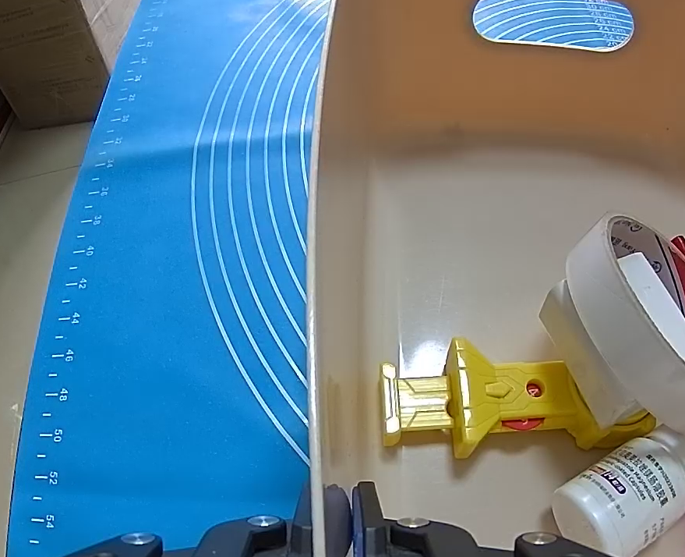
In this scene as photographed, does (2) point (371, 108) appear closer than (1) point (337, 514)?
No

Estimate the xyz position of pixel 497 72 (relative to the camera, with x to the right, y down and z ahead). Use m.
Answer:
(0.076, -0.103, 0.270)

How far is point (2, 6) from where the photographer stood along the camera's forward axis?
76.3 centimetres

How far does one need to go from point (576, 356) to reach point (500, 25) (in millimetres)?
265

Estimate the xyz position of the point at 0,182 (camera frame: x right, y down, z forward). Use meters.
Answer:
(-0.640, -0.199, 0.954)

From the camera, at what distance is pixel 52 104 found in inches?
38.26

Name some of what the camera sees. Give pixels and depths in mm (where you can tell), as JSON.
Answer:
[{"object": "cream bin", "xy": [496, 175], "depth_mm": 285}, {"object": "tape roll", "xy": [651, 322]}, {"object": "white bottle", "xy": [628, 494], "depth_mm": 169}]

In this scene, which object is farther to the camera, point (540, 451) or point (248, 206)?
point (248, 206)

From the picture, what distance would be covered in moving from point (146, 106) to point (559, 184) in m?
0.24

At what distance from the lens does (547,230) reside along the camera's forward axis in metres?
0.27

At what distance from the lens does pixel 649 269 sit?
19.5 centimetres

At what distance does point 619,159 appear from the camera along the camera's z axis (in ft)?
0.94

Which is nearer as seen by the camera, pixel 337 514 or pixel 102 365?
pixel 337 514

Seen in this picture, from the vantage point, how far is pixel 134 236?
0.28 meters

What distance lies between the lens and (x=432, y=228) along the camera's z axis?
10.63 inches

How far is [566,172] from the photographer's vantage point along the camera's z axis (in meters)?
0.28

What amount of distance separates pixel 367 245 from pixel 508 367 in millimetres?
79

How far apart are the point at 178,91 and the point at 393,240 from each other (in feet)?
0.58
